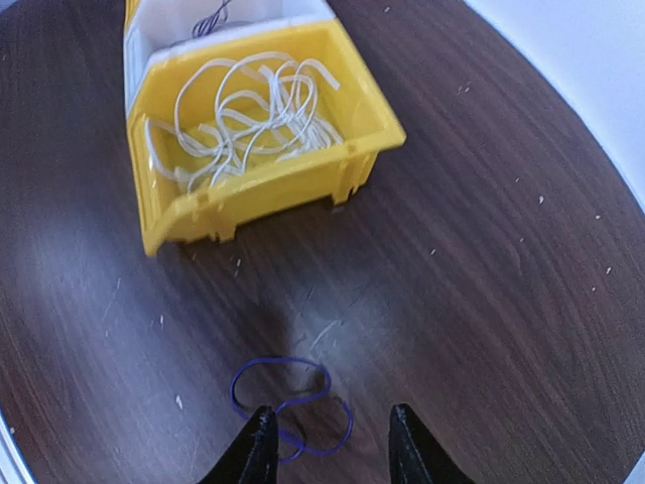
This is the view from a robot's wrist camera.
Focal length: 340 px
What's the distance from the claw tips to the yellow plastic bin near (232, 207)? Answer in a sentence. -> The separation between the fingertips and the yellow plastic bin near (232, 207) measures 144 mm.
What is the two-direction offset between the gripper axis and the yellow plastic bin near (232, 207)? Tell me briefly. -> It's 59 mm to the left and 25 mm up.
